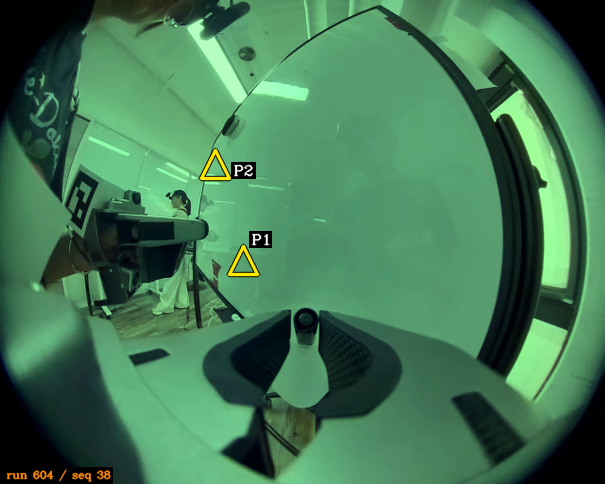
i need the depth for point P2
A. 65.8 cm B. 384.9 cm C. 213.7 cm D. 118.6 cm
A.
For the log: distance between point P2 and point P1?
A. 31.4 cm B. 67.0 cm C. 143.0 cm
B.
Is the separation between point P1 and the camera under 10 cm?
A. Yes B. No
B.
